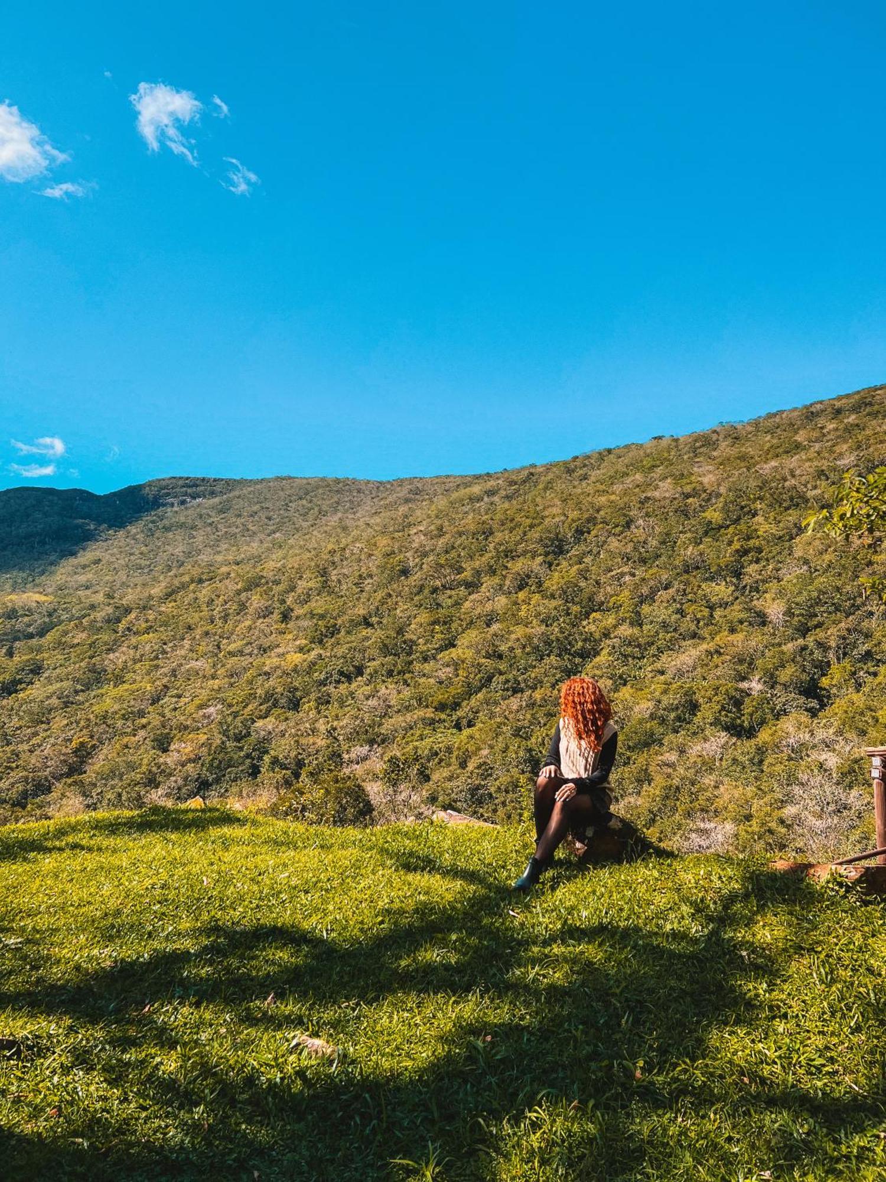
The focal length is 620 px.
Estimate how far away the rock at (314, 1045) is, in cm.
337.1
